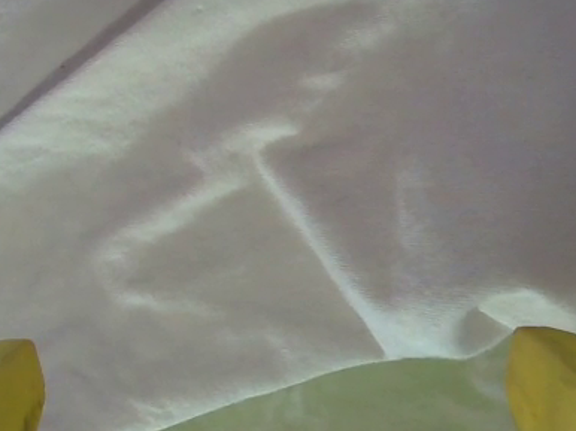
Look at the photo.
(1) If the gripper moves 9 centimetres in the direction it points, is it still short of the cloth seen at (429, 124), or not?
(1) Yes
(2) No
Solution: 2
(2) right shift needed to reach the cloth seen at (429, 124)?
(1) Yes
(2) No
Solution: 1
